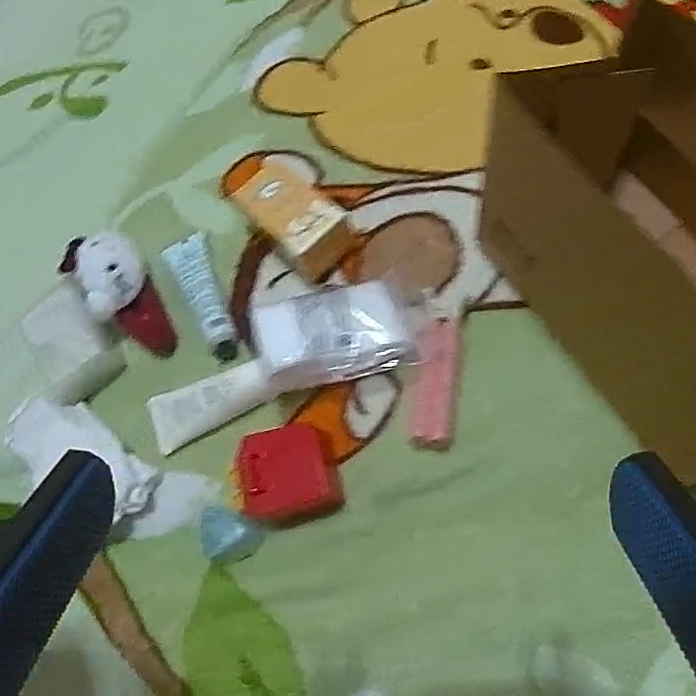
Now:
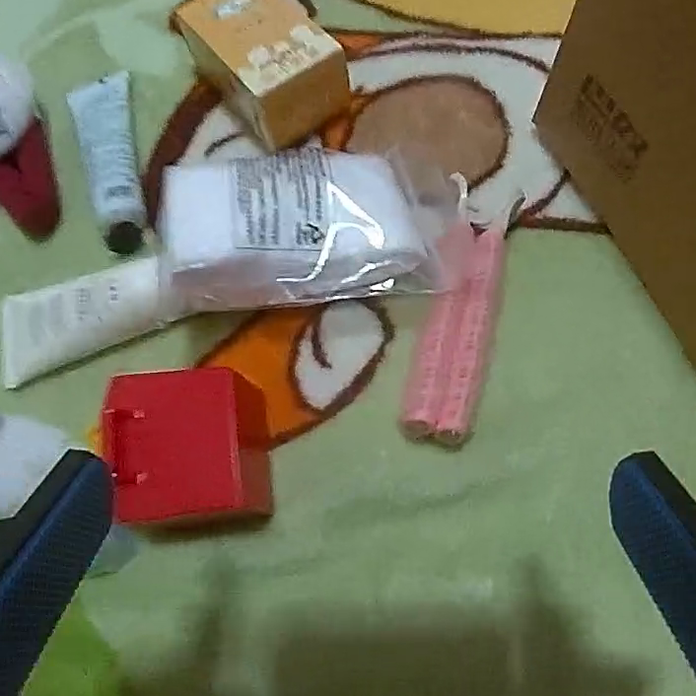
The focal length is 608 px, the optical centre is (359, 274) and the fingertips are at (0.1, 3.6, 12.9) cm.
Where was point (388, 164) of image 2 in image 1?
[384, 286]
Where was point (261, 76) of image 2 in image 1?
[298, 240]
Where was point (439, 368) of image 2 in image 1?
[427, 405]
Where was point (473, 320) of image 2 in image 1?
[445, 374]
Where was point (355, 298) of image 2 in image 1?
[375, 372]
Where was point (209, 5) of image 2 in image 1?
[252, 189]
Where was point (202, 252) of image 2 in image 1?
[287, 360]
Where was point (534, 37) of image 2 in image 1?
[473, 172]
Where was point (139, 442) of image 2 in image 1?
[265, 471]
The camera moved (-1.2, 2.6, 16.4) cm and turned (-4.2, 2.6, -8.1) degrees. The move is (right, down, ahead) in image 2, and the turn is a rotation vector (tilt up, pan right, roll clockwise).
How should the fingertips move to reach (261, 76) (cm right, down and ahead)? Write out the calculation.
Match in image 1: (298, 240)
Lens distortion: too large to triangulate
Depth by eye ≈ 25.2 cm
Right of the camera ≈ -4.3 cm
Down from the camera ≈ -8.6 cm
From the fingertips = (right, down, depth) − fingertips = (-4.3, -8.6, 25.2) − (0.1, 3.6, 12.9) = (-4.4, -12.2, 12.3) cm
Between the fingers? no
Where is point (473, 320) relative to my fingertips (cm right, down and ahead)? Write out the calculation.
Match in image 1: (445, 374)
Lens distortion: small
Corrected for the turn = (445, 374) rotated by (4.2, -2.6, 8.1) degrees = (405, 337)
Parallax in x = 405 − 473 = -68 px
Pixels from centre = 405 − 359 = 46 px
Depth = (focal length × move right − pixels from centre × move ahead) / parallax = (608 × (-1.2) − 46 × 16.4) / (-68) = (-729.6 − 754.4) / (-68) = -1484 / (-68) = 21.8 cm
Right of the camera = (x − centre x) × depth / focal length = (473 − 359) × 21.8 / 608 = 4.1 cm
Down from the camera = (y − centre y) × depth / focal length = (320 − 274) × 21.8 / 608 = 1.6 cm
From the fingertips = (right, down, depth) − fingertips = (4.1, 1.6, 21.8) − (0.1, 3.6, 12.9) = (4.0, -2.0, 8.9) cm
Between the fingers? no
